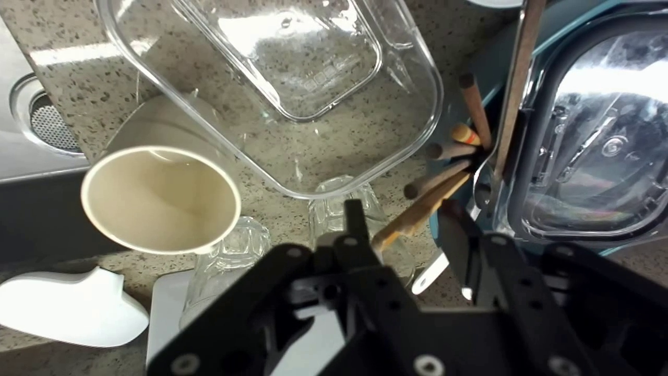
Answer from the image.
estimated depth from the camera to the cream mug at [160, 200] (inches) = 11
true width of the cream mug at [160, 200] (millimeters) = 92
